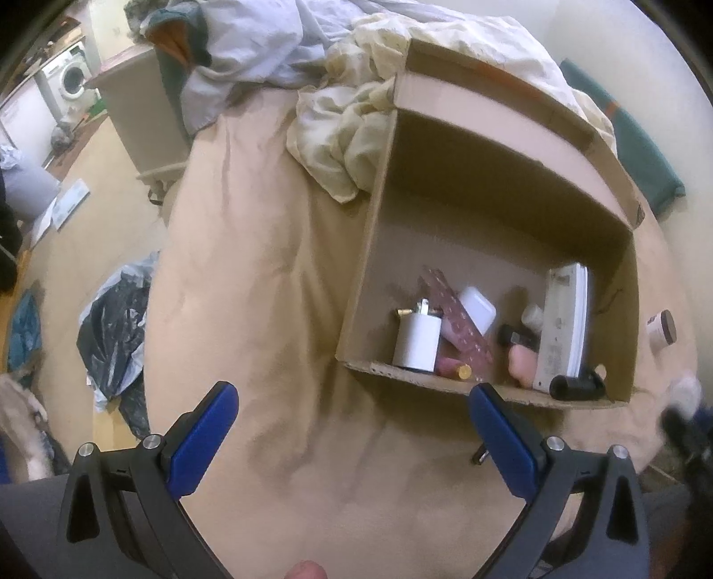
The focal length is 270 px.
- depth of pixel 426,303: 20.8 centimeters
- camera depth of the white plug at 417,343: 19.7 centimeters
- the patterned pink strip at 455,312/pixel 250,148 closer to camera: The patterned pink strip at 455,312
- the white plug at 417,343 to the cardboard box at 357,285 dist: 8.3 centimeters
